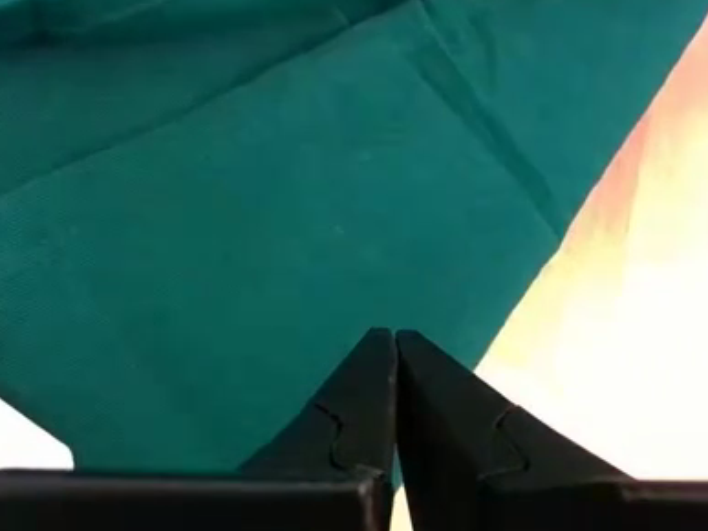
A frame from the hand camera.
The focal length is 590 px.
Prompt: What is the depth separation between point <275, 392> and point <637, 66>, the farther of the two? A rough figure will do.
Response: by 10 cm

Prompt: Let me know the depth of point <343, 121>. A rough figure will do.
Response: The depth is 16 cm.

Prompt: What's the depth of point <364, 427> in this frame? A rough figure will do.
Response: Somewhere near 7 cm.

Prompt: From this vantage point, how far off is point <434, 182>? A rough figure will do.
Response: Depth: 17 cm.

